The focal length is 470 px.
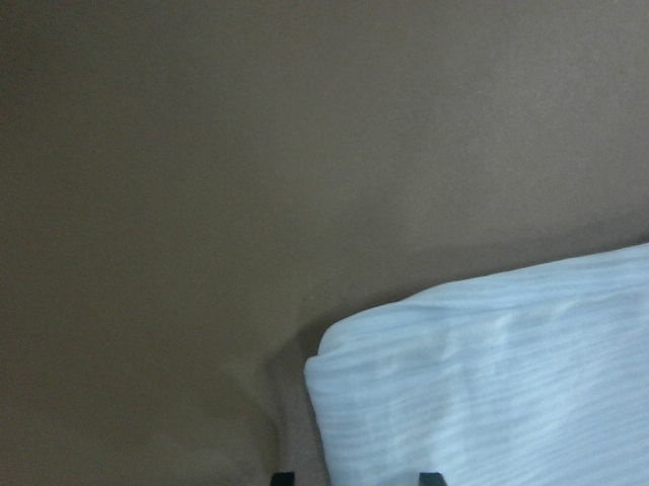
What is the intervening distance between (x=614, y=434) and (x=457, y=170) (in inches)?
4.70

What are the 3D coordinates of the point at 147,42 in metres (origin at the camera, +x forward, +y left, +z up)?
(0.138, 0.052, 0.060)

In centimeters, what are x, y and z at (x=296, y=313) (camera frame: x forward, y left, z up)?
(15.5, 0.9, -2.2)

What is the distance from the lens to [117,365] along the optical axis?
14.3 cm

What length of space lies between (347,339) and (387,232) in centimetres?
3.9

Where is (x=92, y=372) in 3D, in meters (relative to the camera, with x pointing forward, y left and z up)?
(0.141, 0.070, -0.038)

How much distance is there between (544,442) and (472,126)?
0.117 meters

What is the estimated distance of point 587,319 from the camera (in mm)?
171

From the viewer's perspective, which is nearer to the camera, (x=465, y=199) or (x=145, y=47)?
(x=145, y=47)

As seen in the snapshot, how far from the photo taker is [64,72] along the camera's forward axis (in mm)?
134

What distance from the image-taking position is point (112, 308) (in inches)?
5.55

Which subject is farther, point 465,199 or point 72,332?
point 465,199

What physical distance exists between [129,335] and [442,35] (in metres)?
0.141

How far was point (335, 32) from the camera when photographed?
0.151 meters

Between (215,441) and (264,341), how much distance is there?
3.5 cm

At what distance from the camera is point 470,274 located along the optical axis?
0.169m

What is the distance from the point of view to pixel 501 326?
0.161 metres

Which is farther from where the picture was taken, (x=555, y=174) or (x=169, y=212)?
(x=555, y=174)

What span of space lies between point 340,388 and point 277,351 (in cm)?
2.4

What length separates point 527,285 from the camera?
6.43 inches

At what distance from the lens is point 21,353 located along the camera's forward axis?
0.136 meters
